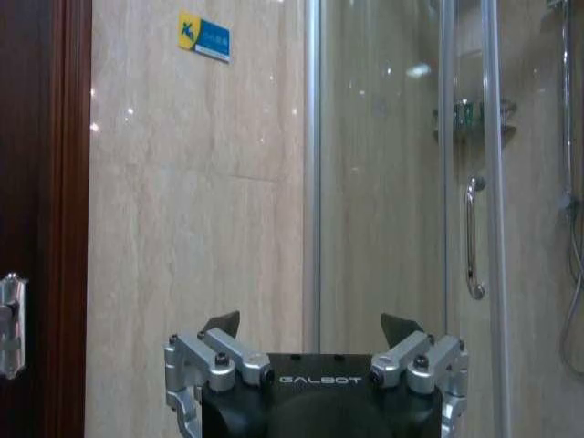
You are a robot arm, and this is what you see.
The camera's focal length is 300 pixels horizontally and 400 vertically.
Checking pixel (130, 105) against pixel (337, 244), the farther from the camera turns out to be pixel (337, 244).
The depth of pixel (225, 249) is 0.693 metres.
The segment joining pixel (246, 136) and pixel (211, 283) has a length of 0.279 metres.
The distance of pixel (225, 249) from pixel (337, 244) is about 0.278 metres.
